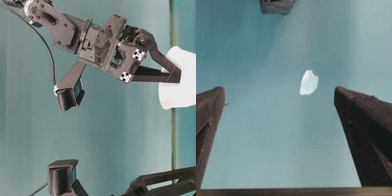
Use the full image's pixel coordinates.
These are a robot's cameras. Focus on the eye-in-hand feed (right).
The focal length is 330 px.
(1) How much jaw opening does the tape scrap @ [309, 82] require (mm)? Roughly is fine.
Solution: 13
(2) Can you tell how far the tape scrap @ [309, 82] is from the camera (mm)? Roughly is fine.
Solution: 239
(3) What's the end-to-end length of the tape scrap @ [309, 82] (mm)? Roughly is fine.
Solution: 18
